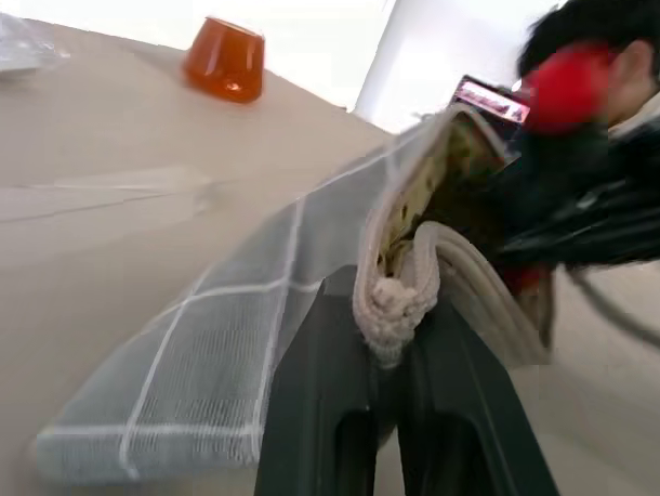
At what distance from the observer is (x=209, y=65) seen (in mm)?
508

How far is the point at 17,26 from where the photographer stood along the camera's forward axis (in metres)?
0.344

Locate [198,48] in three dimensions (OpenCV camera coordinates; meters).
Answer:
(-0.159, -0.242, 0.512)

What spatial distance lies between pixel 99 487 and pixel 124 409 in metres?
0.019

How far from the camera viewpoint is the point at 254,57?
1.712 feet

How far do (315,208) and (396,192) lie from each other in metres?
0.049

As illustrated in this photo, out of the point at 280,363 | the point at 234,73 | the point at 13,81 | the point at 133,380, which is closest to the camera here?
the point at 280,363

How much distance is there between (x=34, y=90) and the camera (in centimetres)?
33.5

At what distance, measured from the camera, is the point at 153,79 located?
0.495 metres

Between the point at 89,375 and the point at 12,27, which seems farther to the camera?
the point at 12,27

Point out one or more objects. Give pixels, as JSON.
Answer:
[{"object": "grey plaid pouch", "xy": [246, 342]}]

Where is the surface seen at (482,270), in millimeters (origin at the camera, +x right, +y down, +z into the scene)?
(37, 5, 105)

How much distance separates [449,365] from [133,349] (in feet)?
0.315

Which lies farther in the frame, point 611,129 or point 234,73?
point 234,73

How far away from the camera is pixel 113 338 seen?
0.494 ft

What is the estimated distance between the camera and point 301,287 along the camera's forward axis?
0.114 meters

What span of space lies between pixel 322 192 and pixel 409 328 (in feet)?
0.258

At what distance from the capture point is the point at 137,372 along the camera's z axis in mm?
113
